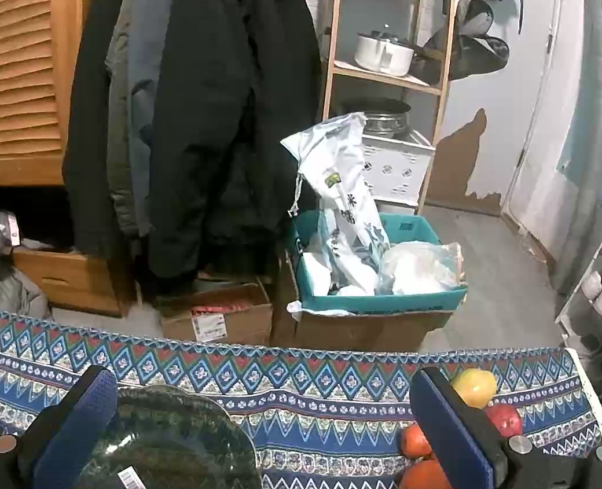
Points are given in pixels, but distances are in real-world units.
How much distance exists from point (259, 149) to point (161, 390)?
0.45m

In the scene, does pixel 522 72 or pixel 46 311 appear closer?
pixel 46 311

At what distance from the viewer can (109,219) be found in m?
0.63

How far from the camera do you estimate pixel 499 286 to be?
1338 mm

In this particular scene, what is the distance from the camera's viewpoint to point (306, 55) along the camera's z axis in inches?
29.15

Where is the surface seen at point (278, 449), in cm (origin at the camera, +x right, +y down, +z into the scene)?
(-2.0, 22.5, 34.4)

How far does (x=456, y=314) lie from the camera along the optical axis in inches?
45.94

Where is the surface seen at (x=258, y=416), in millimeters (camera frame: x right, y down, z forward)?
(-47, 203, 383)

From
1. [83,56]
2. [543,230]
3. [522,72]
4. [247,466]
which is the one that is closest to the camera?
[247,466]

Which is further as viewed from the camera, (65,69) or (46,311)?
(46,311)

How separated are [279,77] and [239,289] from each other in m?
0.53

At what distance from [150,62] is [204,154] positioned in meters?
0.19

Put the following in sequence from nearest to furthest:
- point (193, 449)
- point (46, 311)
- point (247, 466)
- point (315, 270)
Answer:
point (247, 466)
point (193, 449)
point (315, 270)
point (46, 311)

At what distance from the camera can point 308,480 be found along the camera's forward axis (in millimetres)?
325

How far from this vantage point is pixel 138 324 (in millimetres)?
908

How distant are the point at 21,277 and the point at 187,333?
1.739 ft

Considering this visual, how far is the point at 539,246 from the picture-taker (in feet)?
5.34

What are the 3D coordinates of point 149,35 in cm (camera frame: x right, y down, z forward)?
(-23.7, -35.2, 47.4)

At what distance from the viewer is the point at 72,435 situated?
0.07 meters

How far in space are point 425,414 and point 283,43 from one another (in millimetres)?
651

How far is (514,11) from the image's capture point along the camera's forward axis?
1.23 metres

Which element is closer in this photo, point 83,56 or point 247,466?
point 247,466

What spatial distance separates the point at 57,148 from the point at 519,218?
83.80 inches
